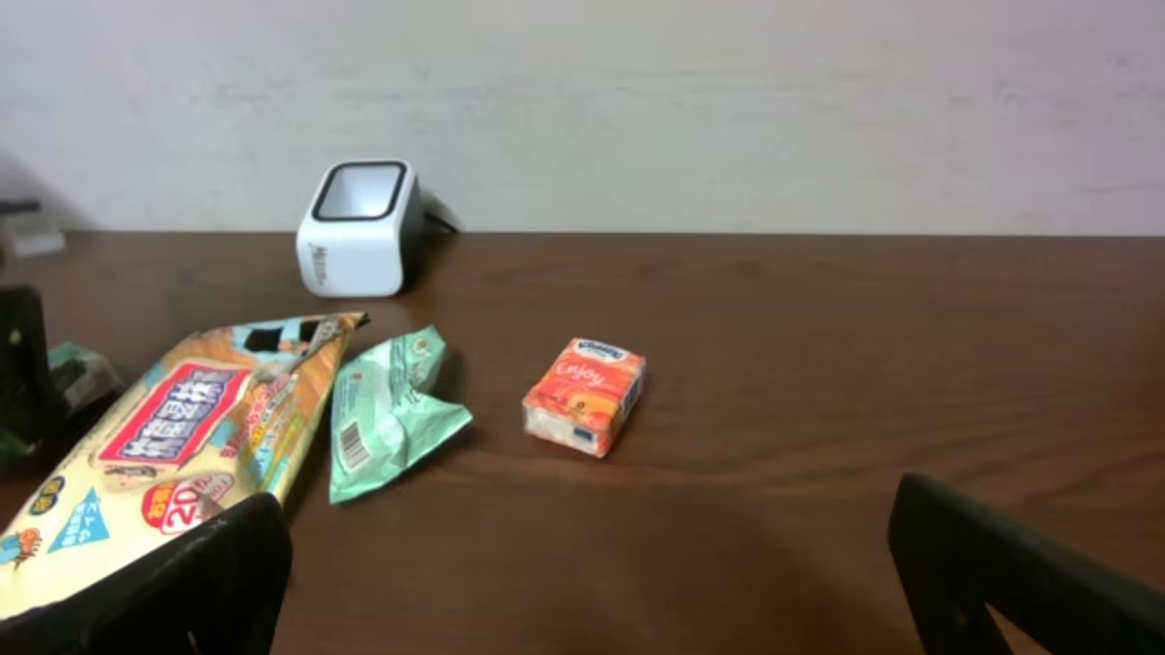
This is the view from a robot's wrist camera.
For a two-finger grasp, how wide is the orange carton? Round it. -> 0.05 meters
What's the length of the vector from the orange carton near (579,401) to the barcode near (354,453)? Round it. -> 0.12 meters
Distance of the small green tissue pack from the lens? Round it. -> 0.31 meters
